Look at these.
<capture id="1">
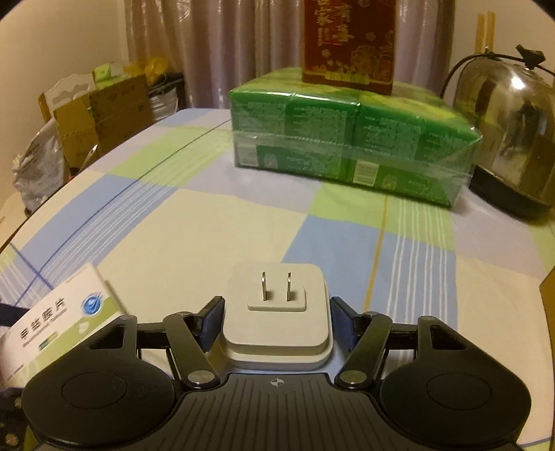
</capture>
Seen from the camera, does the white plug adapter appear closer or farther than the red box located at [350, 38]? closer
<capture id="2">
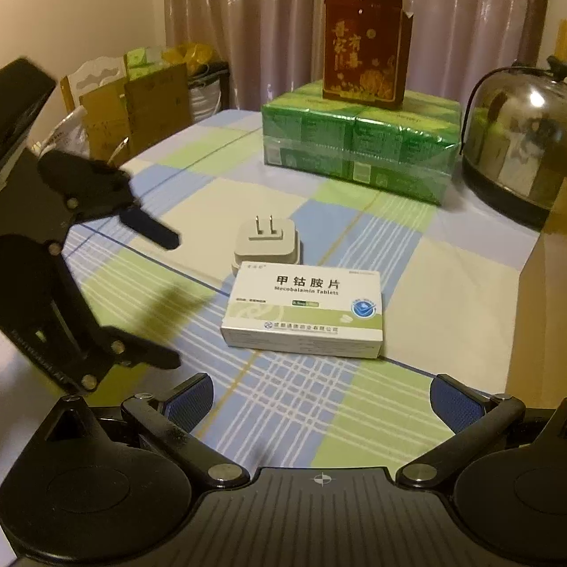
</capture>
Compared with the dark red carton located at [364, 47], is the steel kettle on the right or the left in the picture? right
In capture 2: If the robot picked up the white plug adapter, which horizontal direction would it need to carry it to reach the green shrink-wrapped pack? right
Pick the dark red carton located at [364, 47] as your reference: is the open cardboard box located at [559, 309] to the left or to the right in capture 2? right
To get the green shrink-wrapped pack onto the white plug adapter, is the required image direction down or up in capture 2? down
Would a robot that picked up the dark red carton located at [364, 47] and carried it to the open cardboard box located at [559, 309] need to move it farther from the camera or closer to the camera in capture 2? closer
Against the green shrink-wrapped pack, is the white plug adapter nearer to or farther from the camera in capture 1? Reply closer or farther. closer
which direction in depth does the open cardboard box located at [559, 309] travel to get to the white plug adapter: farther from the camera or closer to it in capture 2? farther
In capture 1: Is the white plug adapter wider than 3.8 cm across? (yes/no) Yes.
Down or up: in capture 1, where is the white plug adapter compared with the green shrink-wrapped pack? down
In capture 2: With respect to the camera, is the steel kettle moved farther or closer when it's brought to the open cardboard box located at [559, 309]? closer
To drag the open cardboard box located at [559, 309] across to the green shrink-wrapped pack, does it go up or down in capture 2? up
